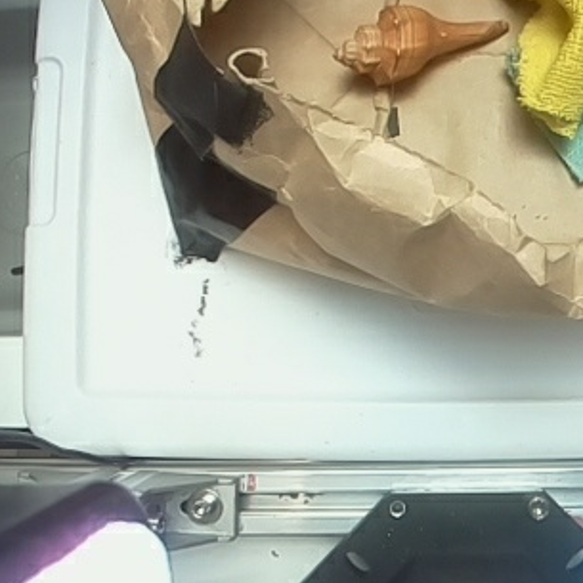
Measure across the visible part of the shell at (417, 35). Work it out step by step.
Actual size: about 2.5 cm
Edges: (405, 6), (429, 60)
Size in the image = sqrt((429 - 405)^2 + (60 - 6)^2) = 59 px
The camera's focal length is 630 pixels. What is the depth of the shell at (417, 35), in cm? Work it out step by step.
Depth = focal length * actual size / size in the image = 630 * 2.5 / 59 = 26.7 cm
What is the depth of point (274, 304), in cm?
29.1
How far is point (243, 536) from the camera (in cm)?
28.3
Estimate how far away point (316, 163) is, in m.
0.18
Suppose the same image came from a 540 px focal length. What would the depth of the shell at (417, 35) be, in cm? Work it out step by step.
Depth = focal length * actual size / size in the image = 540 * 2.5 / 59 = 22.9 cm
